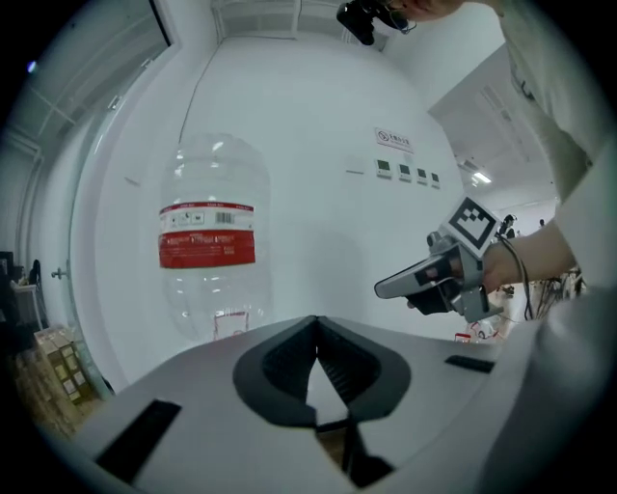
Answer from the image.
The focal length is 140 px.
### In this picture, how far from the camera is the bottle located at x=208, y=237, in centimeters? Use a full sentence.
In camera coordinates, the bottle located at x=208, y=237 has a depth of 19.1 centimeters.

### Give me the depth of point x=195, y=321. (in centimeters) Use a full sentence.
In camera coordinates, point x=195, y=321 has a depth of 24.7 centimeters.

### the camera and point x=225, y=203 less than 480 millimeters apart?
yes

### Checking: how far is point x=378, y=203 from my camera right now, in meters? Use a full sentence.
Measured from the camera, point x=378, y=203 is 0.582 meters away.

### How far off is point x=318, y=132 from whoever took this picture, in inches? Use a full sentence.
Point x=318, y=132 sits 21.7 inches from the camera.

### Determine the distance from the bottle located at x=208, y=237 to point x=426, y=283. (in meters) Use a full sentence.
Measured in 3D, the distance from the bottle located at x=208, y=237 to point x=426, y=283 is 0.306 meters.

